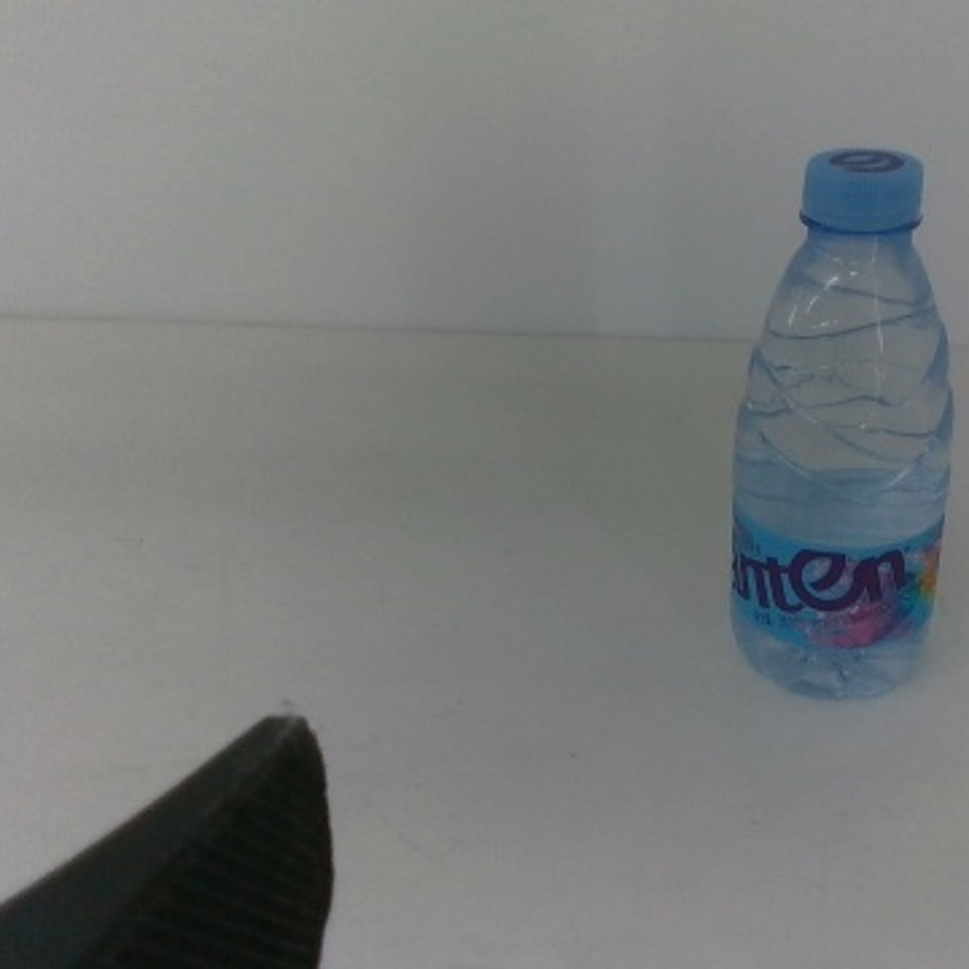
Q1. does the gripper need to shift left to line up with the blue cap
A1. No.

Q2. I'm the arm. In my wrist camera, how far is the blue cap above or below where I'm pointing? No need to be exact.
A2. 39 mm up.

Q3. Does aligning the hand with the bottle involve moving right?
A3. Yes.

